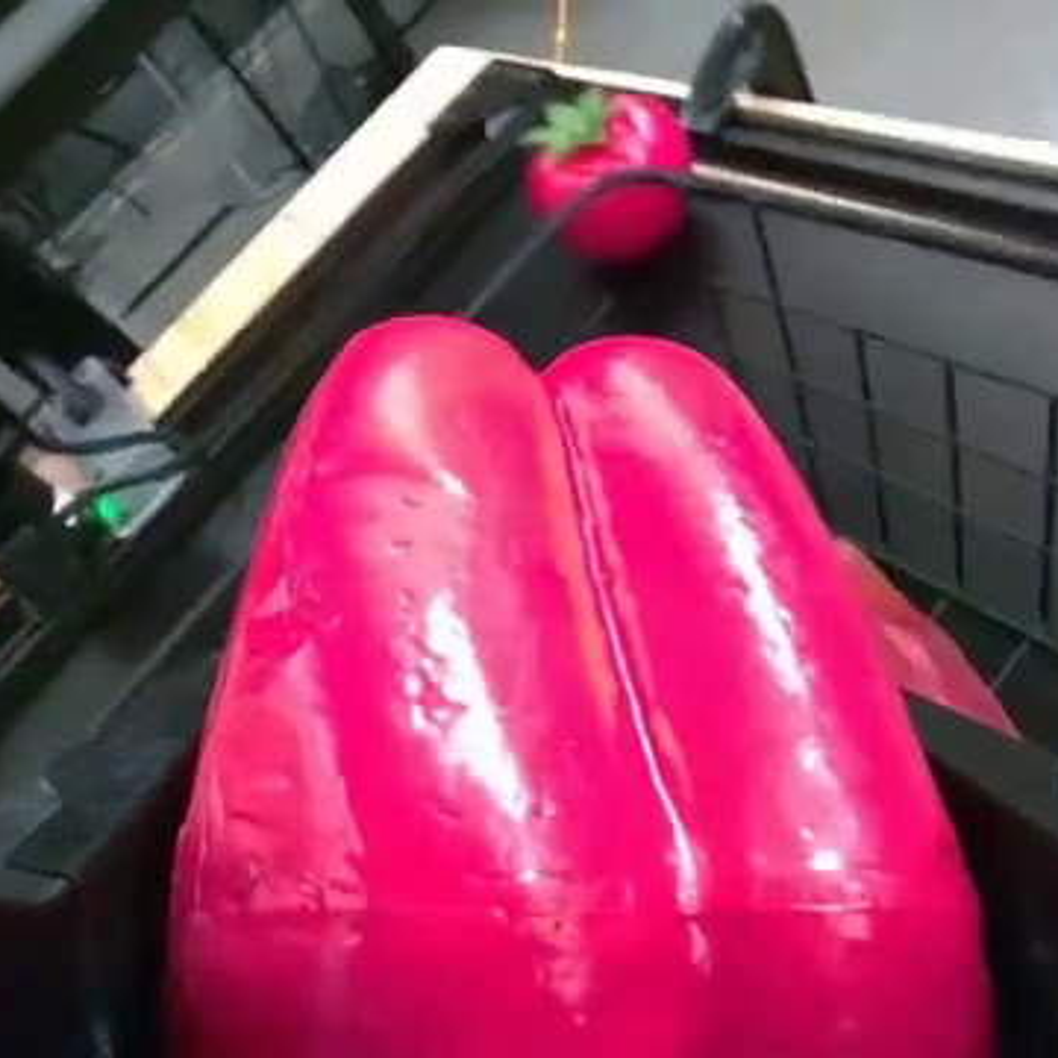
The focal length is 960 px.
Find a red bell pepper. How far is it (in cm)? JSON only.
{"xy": [571, 836], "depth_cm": 6.1}
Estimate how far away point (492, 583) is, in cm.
7.2
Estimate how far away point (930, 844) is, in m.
0.07
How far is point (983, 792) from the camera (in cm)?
7.2
